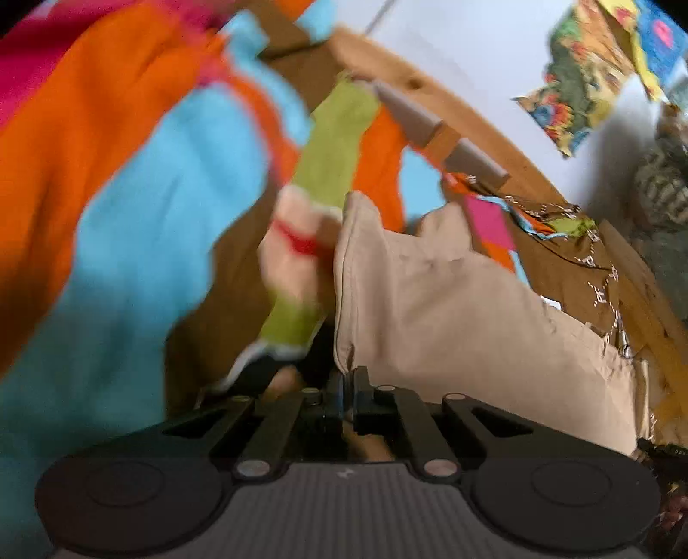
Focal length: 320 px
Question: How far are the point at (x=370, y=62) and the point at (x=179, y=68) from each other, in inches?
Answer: I'd say 15.4in.

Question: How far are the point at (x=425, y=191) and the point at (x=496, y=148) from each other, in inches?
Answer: I'd say 8.6in.

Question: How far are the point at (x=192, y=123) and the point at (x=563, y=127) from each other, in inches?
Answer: I'd say 30.0in.

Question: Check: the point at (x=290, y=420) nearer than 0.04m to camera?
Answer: Nope.

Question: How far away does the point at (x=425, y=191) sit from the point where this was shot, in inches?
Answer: Approximately 17.0in.

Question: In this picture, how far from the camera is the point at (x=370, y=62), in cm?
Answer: 38.5cm.

